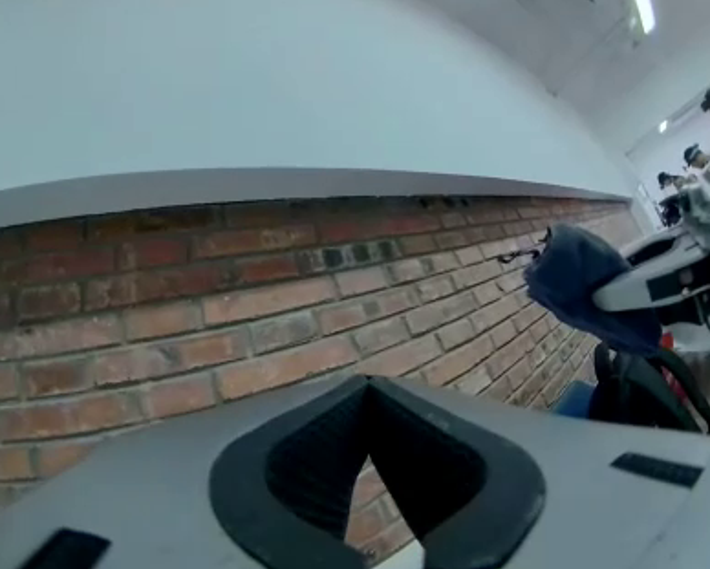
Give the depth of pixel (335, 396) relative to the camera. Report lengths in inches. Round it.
4
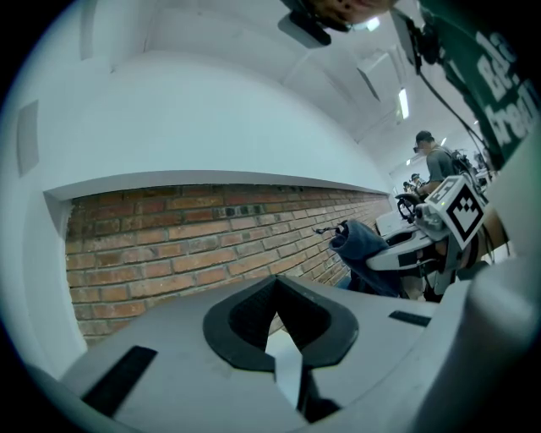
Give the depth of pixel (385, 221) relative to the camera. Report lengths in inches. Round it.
53
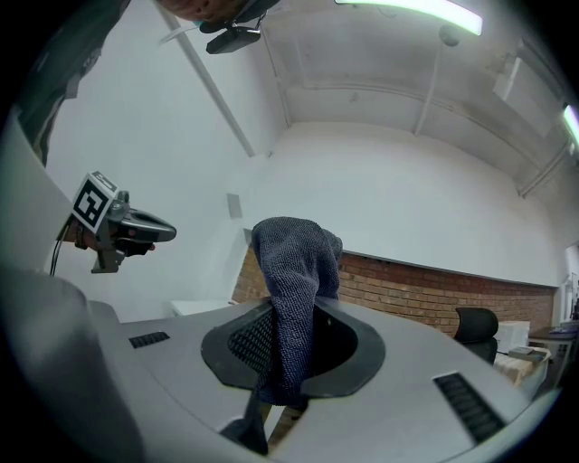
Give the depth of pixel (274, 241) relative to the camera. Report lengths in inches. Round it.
4
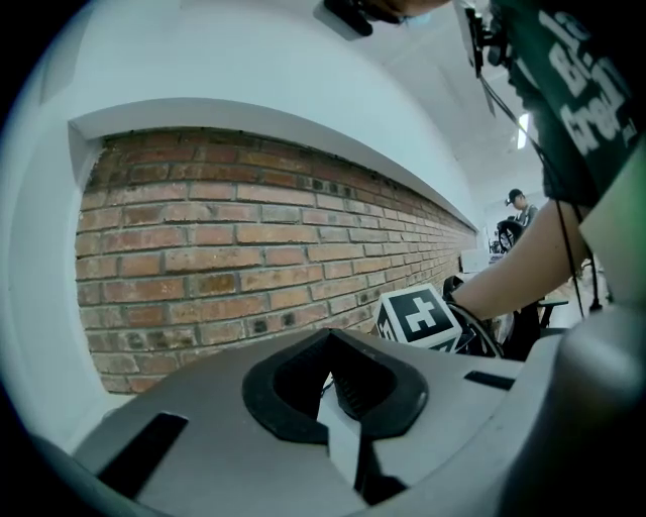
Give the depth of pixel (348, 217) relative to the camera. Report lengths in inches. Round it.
22
